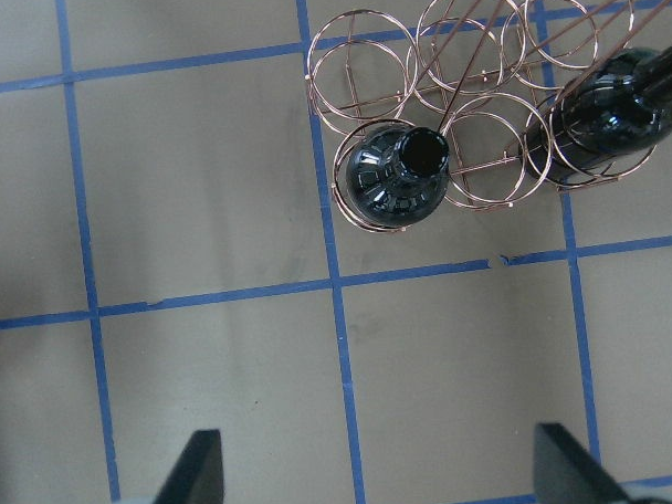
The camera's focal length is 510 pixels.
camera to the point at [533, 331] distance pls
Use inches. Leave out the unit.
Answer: 20.1
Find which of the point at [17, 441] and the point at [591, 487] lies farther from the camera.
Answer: point at [17, 441]
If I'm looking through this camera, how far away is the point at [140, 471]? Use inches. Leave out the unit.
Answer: 20.4
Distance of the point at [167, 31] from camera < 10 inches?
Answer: no
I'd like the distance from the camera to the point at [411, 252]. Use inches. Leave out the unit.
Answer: 20.2
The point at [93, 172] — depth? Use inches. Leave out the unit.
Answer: 20.3
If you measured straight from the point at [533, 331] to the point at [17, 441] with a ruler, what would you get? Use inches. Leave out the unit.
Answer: 21.0
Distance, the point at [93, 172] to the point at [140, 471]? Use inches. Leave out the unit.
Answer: 12.0
